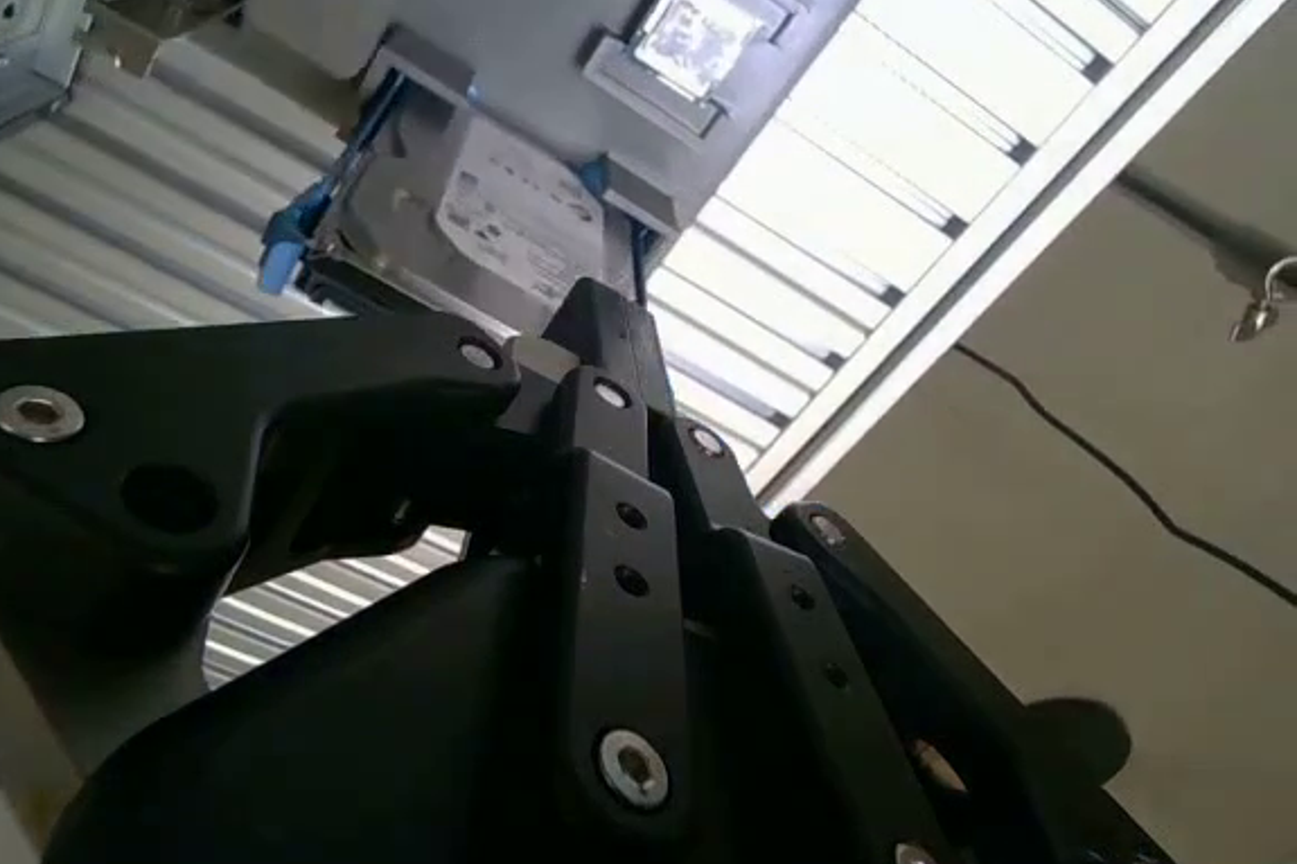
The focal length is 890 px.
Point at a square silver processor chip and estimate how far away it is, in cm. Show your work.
Pixel: (693, 39)
Edge pixels: (652, 10), (734, 66)
Apparent size = sqrt((734 - 652)^2 + (66 - 10)^2) = 99 px
Real size ≈ 3.6 cm
Depth = focal length * real size / apparent size = 890 * 3.6 / 99 = 32.4 cm
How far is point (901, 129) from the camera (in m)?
0.359
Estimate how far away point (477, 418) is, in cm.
10.7
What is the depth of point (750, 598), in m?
0.090
